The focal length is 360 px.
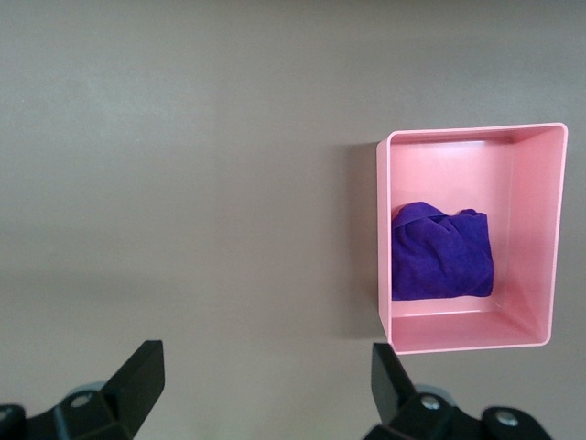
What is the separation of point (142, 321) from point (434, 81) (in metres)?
0.623

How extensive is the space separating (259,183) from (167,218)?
6.42 inches

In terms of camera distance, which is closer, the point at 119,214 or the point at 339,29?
the point at 339,29

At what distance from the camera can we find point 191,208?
577mm

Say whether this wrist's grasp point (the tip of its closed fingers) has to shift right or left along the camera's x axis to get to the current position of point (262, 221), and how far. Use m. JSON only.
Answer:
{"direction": "left", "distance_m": 0.043}

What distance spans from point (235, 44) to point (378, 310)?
488 mm

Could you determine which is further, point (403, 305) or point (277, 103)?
point (403, 305)

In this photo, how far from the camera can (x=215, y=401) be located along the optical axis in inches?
25.34

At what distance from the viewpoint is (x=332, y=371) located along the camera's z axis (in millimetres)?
634

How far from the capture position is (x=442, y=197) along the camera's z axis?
57.6 cm

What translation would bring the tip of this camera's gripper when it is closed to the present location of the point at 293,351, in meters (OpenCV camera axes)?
(0.008, 0.170, 0.462)

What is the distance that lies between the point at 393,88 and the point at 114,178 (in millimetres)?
463

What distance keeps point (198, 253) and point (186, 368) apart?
21.5cm

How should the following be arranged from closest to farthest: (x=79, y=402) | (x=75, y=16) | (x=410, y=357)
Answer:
(x=79, y=402)
(x=75, y=16)
(x=410, y=357)

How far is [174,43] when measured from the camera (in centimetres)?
53.2

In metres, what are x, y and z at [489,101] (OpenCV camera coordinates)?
(0.304, -0.188, 0.550)

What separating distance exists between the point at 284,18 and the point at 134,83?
0.250 m

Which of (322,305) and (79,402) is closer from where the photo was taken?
(79,402)

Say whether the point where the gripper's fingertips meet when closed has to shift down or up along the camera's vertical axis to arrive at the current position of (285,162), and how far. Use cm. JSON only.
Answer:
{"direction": "up", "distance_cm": 15.3}

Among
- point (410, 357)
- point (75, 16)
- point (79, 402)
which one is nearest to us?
point (79, 402)

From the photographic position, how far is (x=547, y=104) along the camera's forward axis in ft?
1.806

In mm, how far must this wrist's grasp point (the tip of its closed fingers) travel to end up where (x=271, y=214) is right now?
423

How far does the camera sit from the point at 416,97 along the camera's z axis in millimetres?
548

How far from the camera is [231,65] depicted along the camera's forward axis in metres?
0.538

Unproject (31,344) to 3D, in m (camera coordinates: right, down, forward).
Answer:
(-0.466, 0.217, 0.620)

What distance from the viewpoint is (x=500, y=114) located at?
553 millimetres

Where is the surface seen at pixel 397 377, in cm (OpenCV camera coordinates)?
(3.5, 5.3, 11.9)
